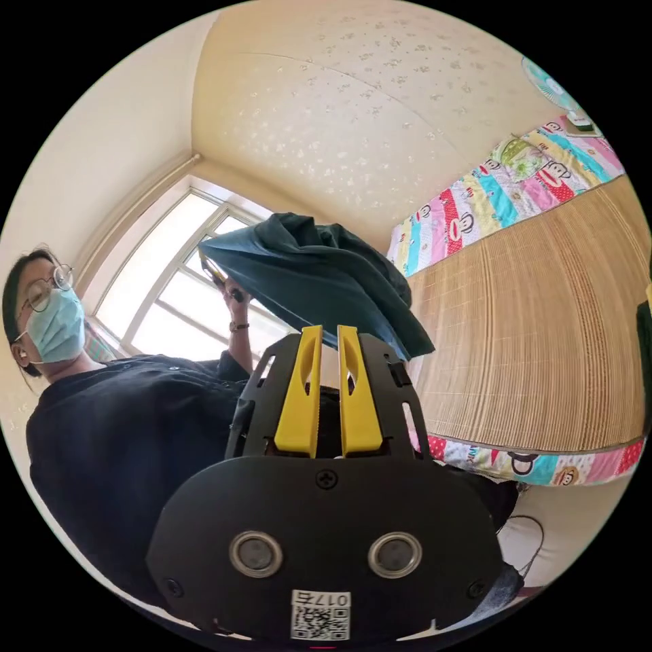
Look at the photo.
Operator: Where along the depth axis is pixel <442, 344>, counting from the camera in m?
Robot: 0.7 m
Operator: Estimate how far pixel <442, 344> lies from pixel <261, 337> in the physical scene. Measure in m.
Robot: 1.5 m
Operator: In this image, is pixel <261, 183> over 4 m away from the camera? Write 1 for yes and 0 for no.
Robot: 0
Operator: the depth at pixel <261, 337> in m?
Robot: 1.7 m
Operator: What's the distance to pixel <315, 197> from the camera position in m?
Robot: 1.7 m
